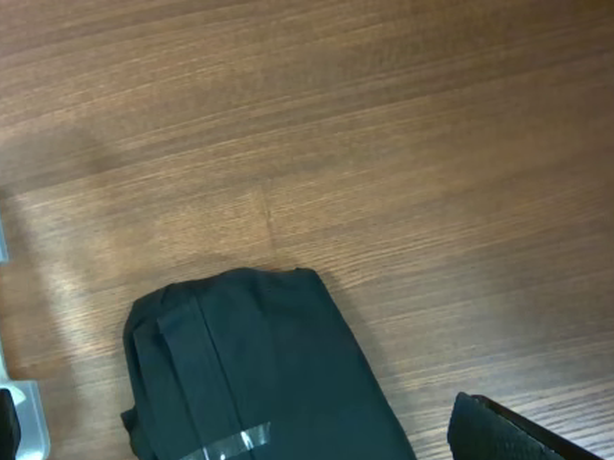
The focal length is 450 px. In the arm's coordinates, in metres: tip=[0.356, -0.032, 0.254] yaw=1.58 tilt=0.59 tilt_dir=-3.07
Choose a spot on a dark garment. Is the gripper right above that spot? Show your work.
Dark garment: pixel (243, 353)
Where the gripper would land: (257, 349)
Error right in the picture ≈ -0.010 m
Error up in the picture ≈ -0.003 m
Picture right, in the arm's axes = (cos(yaw), sin(yaw)) = (cos(1.58), sin(1.58)) = (-0.009, 1.000)
Picture up, in the arm's axes = (-sin(yaw), cos(yaw)) = (-1.000, -0.009)
Move = error right * picture right + error up * picture up = -0.010 * (-0.009, 1.000) + (-0.003) * (-1.000, -0.009) = (0.003, -0.010) m
Target = tip + move = (0.356, -0.032) + (0.003, -0.010) = (0.359, -0.042) m
Distance to move = sqrt(0.003^2 + (-0.010)^2) = 0.010 m
Lined up (within 0.02 m)? 0.010 < 0.02, so yes
